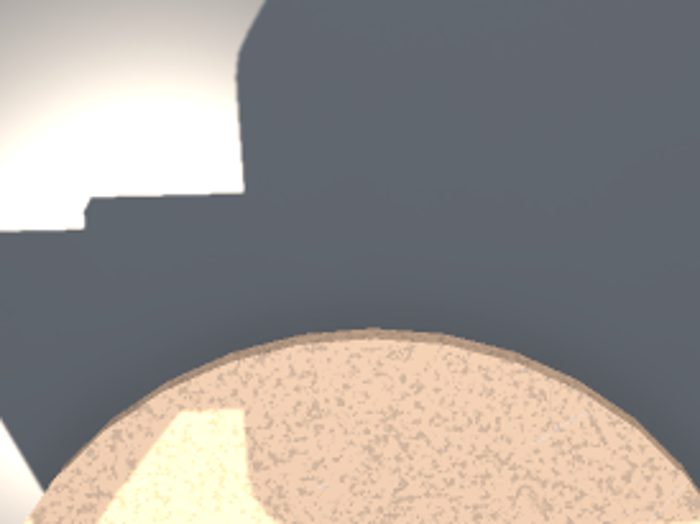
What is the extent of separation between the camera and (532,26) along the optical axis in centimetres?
15.0

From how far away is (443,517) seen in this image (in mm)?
163

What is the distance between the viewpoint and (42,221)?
16.0 cm

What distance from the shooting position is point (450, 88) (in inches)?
5.99

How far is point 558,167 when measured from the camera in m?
0.15
